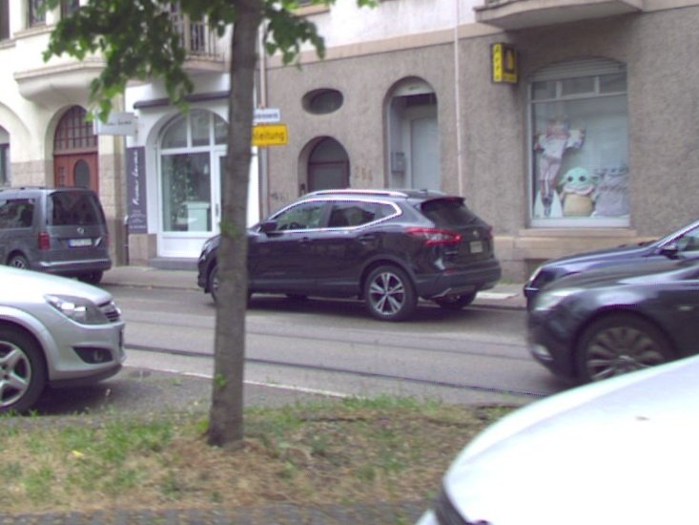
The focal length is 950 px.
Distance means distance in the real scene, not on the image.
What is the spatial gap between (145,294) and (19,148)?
9411mm

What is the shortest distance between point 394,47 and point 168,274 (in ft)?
20.2

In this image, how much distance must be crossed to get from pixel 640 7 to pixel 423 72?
366 cm

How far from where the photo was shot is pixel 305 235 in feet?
40.8

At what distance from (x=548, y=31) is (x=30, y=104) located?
13.0m

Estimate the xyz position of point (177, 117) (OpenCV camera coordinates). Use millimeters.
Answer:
(-3682, -2990, 19947)

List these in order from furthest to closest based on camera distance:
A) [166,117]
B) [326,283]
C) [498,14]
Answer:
1. [166,117]
2. [498,14]
3. [326,283]

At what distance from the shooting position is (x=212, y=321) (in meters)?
11.9

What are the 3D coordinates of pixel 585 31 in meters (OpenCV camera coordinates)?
(3.46, -3.36, 14.62)

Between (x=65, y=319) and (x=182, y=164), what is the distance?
50.8ft

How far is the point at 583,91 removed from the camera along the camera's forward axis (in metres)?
14.9

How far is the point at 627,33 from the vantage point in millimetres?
14311

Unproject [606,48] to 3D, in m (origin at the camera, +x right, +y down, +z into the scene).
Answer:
(3.71, -3.07, 14.48)

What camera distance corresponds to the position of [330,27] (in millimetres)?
4682

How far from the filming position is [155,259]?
20.2 metres

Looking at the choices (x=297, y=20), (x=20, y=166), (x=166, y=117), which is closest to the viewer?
(x=297, y=20)

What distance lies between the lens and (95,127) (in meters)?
20.9

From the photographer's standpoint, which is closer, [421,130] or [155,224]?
[421,130]

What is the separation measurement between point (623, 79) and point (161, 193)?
32.2 ft

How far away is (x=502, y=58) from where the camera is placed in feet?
48.4

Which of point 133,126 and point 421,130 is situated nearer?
point 421,130

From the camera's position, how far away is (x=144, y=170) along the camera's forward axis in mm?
20073

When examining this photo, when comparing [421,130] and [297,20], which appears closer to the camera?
[297,20]
